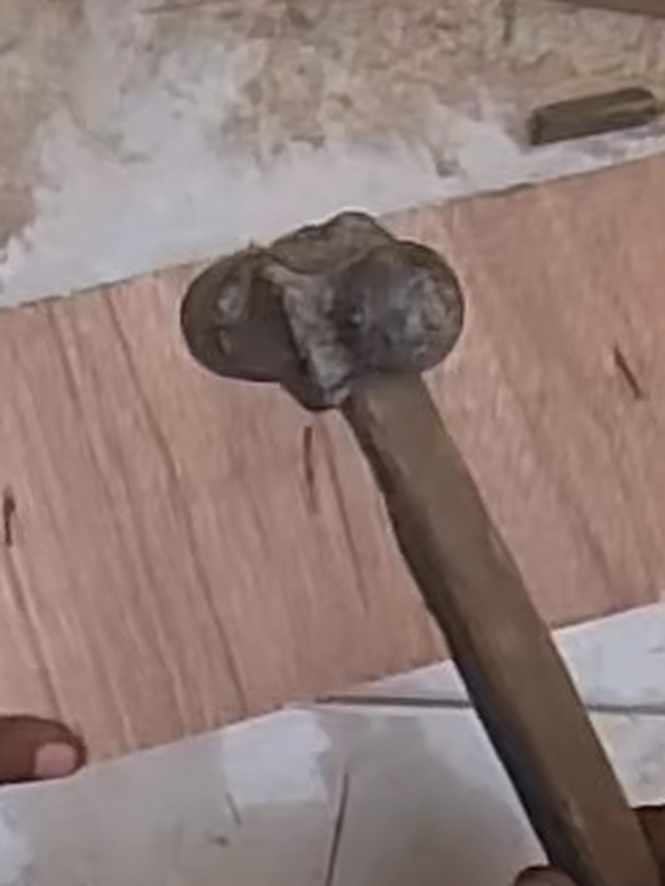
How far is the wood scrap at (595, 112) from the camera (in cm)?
57.7
